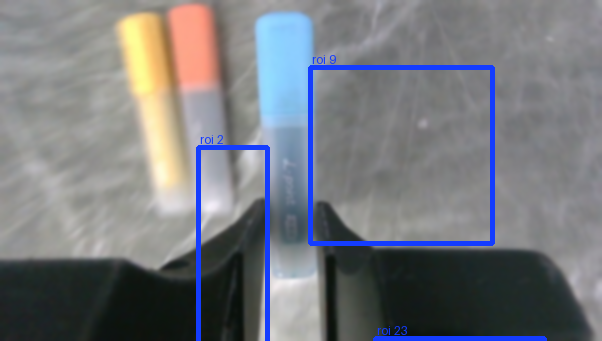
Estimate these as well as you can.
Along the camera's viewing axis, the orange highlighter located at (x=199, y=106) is 0.172 m out.
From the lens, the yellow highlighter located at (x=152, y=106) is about 0.176 m away.
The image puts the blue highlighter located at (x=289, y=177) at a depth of 0.128 m.
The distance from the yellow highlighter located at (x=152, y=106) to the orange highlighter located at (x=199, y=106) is 0.028 m.
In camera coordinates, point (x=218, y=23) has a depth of 0.179 m.
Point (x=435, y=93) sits 0.170 m from the camera.
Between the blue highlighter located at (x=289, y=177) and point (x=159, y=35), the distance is 0.118 m.
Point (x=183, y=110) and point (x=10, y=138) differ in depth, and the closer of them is point (x=183, y=110).
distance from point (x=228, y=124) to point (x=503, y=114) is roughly 0.157 m
